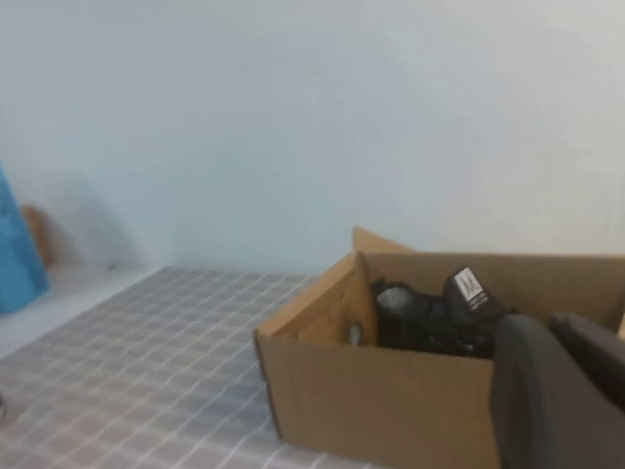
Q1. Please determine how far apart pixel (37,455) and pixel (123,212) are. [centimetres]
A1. about 65.7 centimetres

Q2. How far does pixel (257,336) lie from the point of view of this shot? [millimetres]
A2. about 625 millimetres

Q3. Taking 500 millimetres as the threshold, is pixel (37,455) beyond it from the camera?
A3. yes

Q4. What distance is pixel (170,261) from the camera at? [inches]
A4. about 50.3 inches

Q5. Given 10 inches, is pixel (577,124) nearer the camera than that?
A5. no

